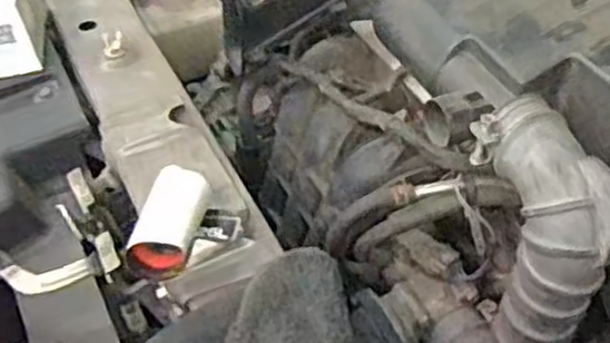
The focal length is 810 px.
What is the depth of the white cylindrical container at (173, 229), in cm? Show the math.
Endpoints: (190, 169), (147, 277)
True size ≈ 7.5 cm
Size in the image = √((190 − 147)² + (277 − 169)²) = 116 px
Distance from the camera = focal length × true size / size in the image = 810 × 7.5 / 116 = 52.4 cm
